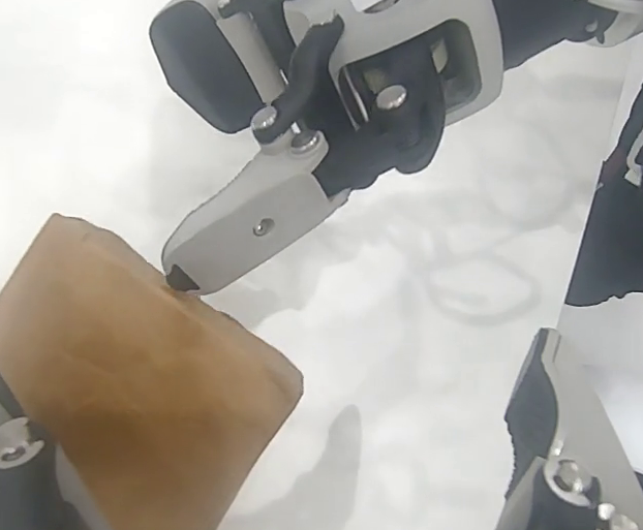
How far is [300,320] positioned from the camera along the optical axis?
240 mm

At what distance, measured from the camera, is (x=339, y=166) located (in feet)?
0.44

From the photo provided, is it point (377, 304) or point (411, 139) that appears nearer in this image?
point (411, 139)

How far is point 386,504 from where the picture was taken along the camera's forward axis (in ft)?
0.71

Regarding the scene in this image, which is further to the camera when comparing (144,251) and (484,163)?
(484,163)

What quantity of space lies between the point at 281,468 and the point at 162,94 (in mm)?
202

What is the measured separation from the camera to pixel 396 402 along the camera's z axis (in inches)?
9.27

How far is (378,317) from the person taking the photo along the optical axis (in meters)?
0.25

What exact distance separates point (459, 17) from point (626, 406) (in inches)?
26.13

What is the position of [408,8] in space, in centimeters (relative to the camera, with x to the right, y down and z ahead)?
(2.3, -6.6, 13.5)

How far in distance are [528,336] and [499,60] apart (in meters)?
0.16

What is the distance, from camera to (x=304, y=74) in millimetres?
135

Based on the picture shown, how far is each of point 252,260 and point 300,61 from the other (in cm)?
5.5

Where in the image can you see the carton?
(148, 399)

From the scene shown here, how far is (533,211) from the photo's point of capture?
291 millimetres

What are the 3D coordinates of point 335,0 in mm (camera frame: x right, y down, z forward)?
(4, -82, 160)

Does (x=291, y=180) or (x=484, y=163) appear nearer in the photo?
(x=291, y=180)

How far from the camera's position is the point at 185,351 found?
0.416 ft
